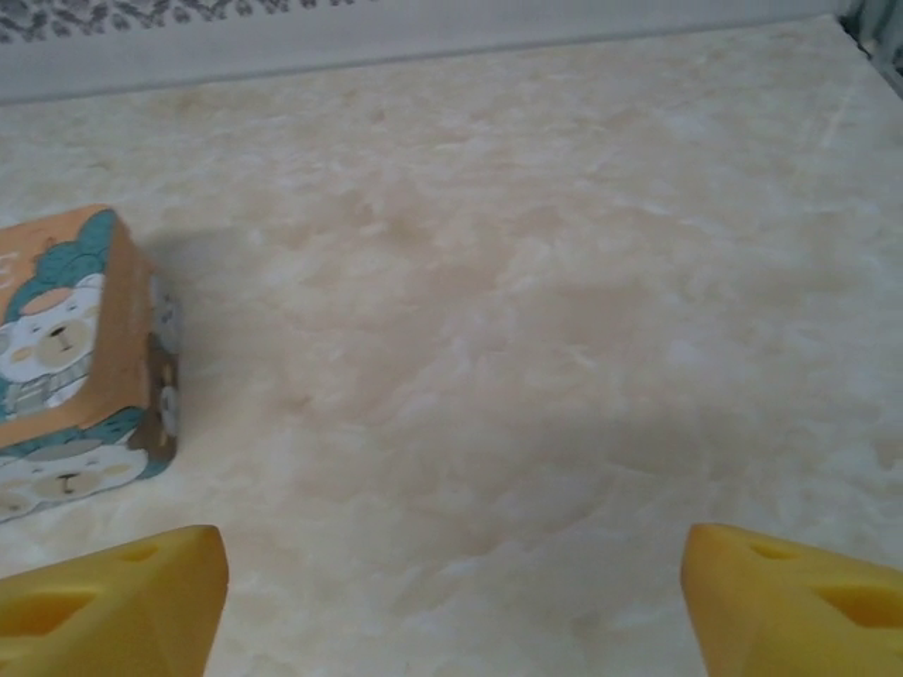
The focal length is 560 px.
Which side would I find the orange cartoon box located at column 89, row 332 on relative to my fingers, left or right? Left.
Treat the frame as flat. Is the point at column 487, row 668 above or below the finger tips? Below.
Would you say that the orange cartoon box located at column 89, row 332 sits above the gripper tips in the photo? Yes.
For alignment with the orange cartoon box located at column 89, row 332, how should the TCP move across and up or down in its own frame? 152 mm left, 23 mm down.
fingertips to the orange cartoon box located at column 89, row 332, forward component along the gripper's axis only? Around 142 mm.
